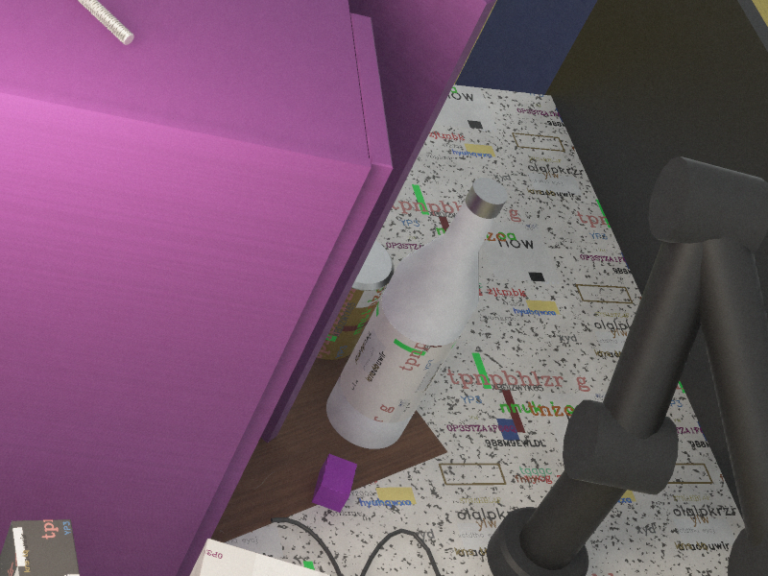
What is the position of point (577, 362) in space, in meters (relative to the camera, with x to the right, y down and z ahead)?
(0.199, 0.076, 1.642)

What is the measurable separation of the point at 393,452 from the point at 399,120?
1.331 ft

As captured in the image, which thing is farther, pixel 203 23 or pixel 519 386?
pixel 519 386

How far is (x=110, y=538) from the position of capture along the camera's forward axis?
117.4 centimetres

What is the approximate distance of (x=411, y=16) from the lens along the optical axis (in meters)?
1.125

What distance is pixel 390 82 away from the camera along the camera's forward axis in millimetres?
1162

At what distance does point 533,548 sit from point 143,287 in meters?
0.544

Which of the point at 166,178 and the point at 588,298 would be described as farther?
the point at 588,298

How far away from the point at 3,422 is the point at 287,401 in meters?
0.361

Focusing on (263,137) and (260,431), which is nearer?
(263,137)

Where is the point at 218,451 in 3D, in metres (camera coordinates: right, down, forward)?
(-0.115, 0.114, 1.109)

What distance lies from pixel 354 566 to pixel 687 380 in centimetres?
47.5

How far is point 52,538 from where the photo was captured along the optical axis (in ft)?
3.465

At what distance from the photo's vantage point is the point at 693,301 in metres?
1.252

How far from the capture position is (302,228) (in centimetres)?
95.4

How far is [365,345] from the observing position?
4.602ft

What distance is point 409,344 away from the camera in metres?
1.364
